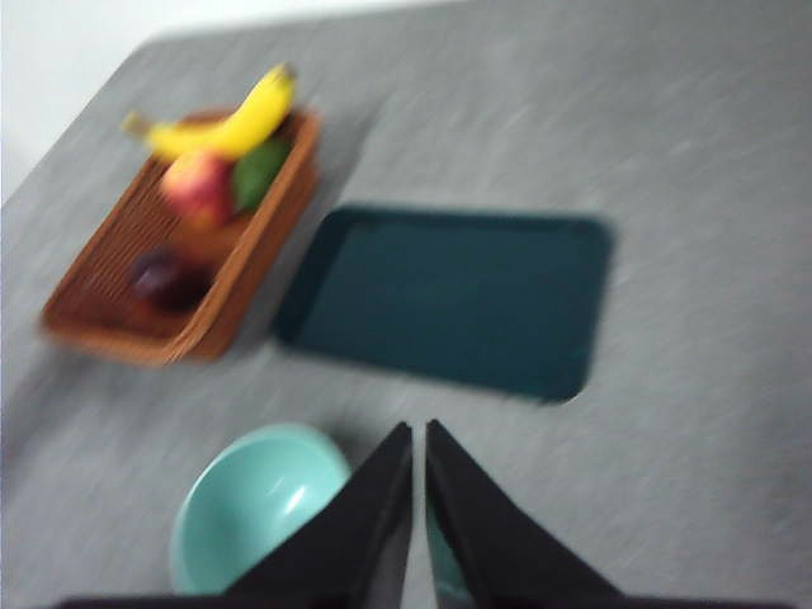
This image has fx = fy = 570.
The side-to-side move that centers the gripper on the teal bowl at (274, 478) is 3.8 in left.
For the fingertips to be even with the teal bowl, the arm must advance 8.7 in.
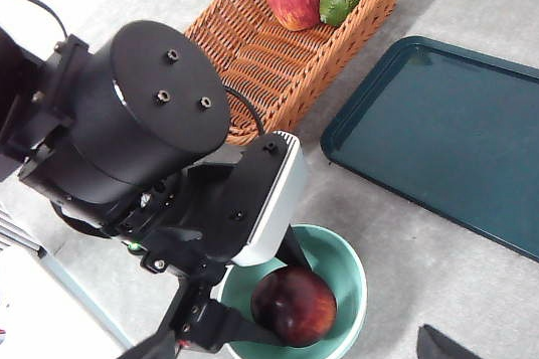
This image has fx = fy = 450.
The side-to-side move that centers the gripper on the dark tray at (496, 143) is 6.8 in right.
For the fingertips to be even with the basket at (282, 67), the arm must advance 17.5 in.
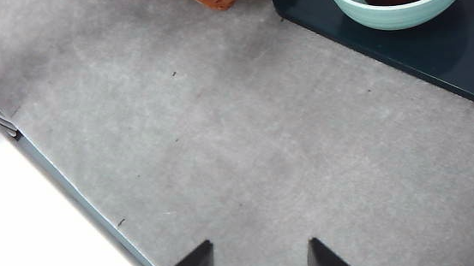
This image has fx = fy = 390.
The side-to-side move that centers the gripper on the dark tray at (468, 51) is 6.4 in right.
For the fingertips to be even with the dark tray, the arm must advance 8.2 in.
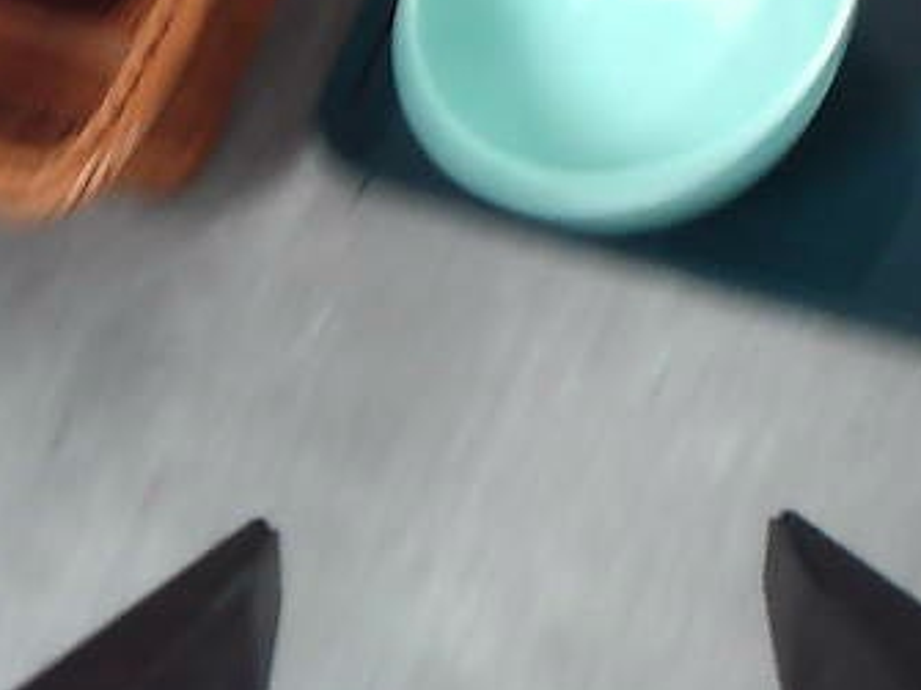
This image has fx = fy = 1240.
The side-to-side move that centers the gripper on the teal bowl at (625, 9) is 1.3 in right.
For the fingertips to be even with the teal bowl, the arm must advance 10.5 in.
